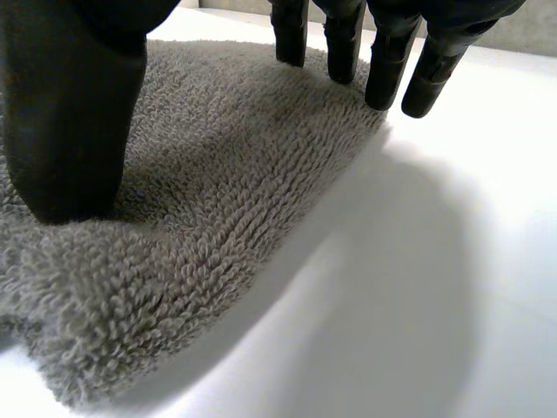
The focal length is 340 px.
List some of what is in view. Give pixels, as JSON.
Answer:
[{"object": "towel", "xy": [218, 174]}]

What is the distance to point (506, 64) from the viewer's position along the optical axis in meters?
0.46

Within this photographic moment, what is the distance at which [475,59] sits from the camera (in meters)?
0.48

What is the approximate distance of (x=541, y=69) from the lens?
1.471ft
